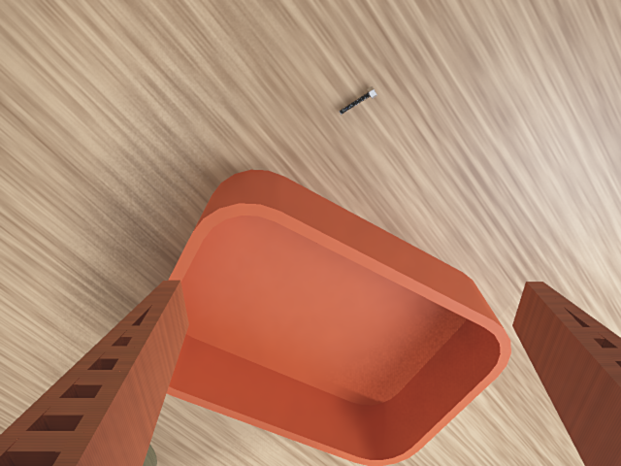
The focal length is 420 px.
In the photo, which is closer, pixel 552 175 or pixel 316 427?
pixel 552 175

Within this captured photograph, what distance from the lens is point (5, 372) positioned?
0.938 feet

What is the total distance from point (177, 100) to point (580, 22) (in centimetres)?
19.3

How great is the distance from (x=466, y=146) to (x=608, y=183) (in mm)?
85

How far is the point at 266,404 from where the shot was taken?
258mm

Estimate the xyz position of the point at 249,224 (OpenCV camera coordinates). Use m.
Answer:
(-0.034, -0.005, 0.234)

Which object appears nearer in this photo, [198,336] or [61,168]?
[61,168]

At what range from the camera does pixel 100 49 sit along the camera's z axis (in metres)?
0.19

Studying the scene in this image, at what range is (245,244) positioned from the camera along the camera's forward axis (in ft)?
0.79

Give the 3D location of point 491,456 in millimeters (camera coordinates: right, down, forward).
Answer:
(145, 180, 335)

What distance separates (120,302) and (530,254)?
0.25 metres

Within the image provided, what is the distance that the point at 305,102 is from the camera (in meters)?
0.21

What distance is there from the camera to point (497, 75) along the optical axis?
0.20 meters

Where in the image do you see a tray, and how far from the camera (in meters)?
(327, 324), 0.267 meters

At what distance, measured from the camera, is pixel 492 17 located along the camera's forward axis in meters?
0.19

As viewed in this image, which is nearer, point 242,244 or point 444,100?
point 444,100

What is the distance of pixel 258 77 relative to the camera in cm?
20.1

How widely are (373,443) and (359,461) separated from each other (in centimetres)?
1.6

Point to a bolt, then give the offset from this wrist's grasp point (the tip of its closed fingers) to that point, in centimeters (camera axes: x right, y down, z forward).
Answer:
(364, 97), offset (1.5, -8.4, 9.3)
